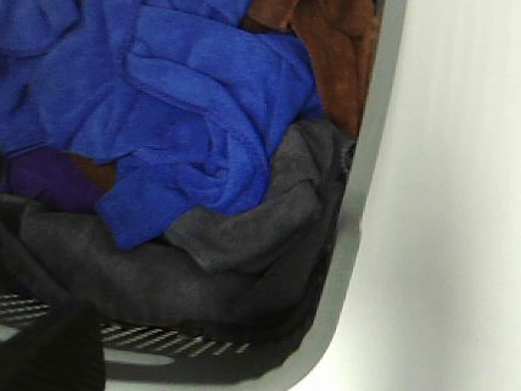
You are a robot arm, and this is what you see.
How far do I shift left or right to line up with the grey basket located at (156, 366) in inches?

2.8 inches left

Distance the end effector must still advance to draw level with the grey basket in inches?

about 5.0 inches

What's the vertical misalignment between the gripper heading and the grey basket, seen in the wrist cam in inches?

4.0 inches down

